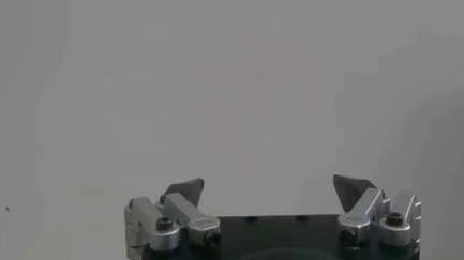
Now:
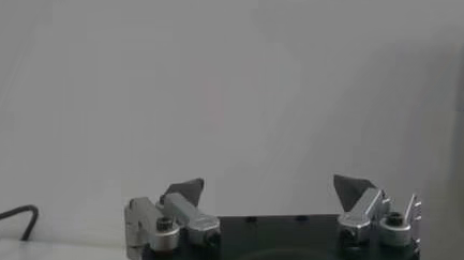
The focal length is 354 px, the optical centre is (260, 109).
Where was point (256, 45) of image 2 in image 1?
[296, 108]
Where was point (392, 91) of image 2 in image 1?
[439, 150]
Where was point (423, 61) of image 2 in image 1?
out of view
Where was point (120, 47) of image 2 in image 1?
[162, 115]
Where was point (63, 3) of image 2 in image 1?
[109, 75]
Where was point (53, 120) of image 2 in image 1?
[97, 189]
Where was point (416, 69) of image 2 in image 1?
[462, 125]
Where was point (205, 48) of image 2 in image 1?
[245, 113]
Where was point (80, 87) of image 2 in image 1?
[124, 156]
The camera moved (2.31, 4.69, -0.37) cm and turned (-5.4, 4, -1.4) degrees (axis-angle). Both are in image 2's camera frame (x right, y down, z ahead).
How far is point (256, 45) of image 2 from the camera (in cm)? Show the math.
In image 1: (296, 108)
Lens distortion: small
Without the rotation = (296, 108) rotated by (5.4, -4, 1.4) degrees = (272, 75)
Parallax in y = 75 - 45 = 30 px
Pixels from centre = 75 - 109 = -34 px
Depth = (focal length * move down - pixels from centre * move ahead) / parallax = (354 * 4.69 - (-34) * (-0.37)) / 30 = (1660.26 - 12.58) / 30 = 1647.68 / 30 = 54.9 cm
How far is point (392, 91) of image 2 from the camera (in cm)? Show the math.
In image 1: (439, 150)
Lens distortion: small
Without the rotation = (439, 150) rotated by (5.4, -4, 1.4) degrees = (407, 120)
Parallax in y = 120 - 91 = 29 px
Pixels from centre = 120 - 109 = 11 px
Depth = (focal length * move down - pixels from centre * move ahead) / parallax = (354 * 4.69 - 11 * (-0.37)) / 29 = (1660.26 - (-4.07)) / 29 = 1664.33 / 29 = 57.4 cm
